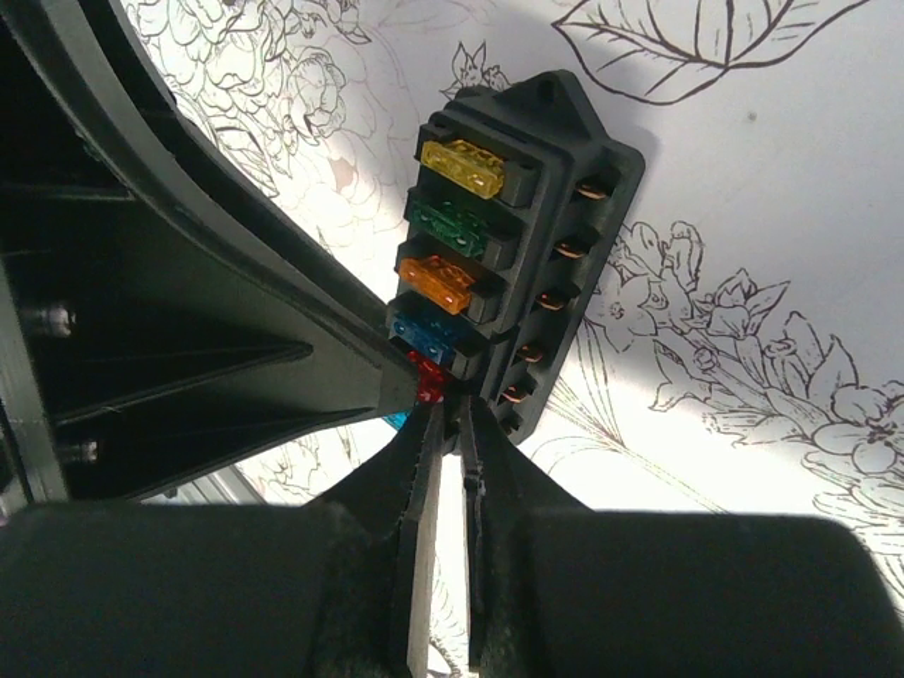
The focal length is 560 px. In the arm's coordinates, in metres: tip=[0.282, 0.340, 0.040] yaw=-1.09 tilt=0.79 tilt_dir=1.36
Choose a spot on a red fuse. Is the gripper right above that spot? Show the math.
Red fuse: at (434, 377)
Going straight down, the gripper lands at: (444, 403)
Error right in the picture ~ -0.002 m
Error up in the picture ~ 0.008 m
Picture right, in the arm's axes = (cos(yaw), sin(yaw)) = (cos(-1.09), sin(-1.09)) = (0.462, -0.887)
Picture up, in the arm's axes = (-sin(yaw), cos(yaw)) = (0.887, 0.462)
Move = error right * picture right + error up * picture up = -0.002 * (0.462, -0.887) + 0.008 * (0.887, 0.462) = (0.006, 0.005) m
Goal = tip + move = (0.282, 0.340) + (0.006, 0.005) = (0.288, 0.345) m
Length of the move = sqrt(0.006**2 + 0.005**2) = 0.008 m
Lined up (within 0.02 m)? 0.008 < 0.02, so yes
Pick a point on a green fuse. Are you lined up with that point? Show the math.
Green fuse: at (447, 222)
Going straight down, the gripper lands at: (444, 403)
Error right in the picture ~ 0.004 m
Error up in the picture ~ 0.050 m
Picture right, in the arm's axes = (cos(yaw), sin(yaw)) = (cos(-1.09), sin(-1.09)) = (0.462, -0.887)
Picture up, in the arm's axes = (-sin(yaw), cos(yaw)) = (0.887, 0.462)
Move = error right * picture right + error up * picture up = 0.004 * (0.462, -0.887) + 0.050 * (0.887, 0.462) = (0.046, 0.020) m
Goal = tip + move = (0.282, 0.340) + (0.046, 0.020) = (0.328, 0.360) m
Length of the move = sqrt(0.046**2 + 0.020**2) = 0.050 m
Lined up (within 0.02 m)? 0.050 >= 0.02, so no
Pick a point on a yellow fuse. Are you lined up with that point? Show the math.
Yellow fuse: at (469, 165)
Going straight down, the gripper lands at: (444, 403)
Error right in the picture ~ 0.010 m
Error up in the picture ~ 0.063 m
Picture right, in the arm's axes = (cos(yaw), sin(yaw)) = (cos(-1.09), sin(-1.09)) = (0.462, -0.887)
Picture up, in the arm's axes = (-sin(yaw), cos(yaw)) = (0.887, 0.462)
Move = error right * picture right + error up * picture up = 0.010 * (0.462, -0.887) + 0.063 * (0.887, 0.462) = (0.061, 0.020) m
Goal = tip + move = (0.282, 0.340) + (0.061, 0.020) = (0.343, 0.360) m
Length of the move = sqrt(0.061**2 + 0.020**2) = 0.064 m
Lined up (within 0.02 m)? 0.064 >= 0.02, so no
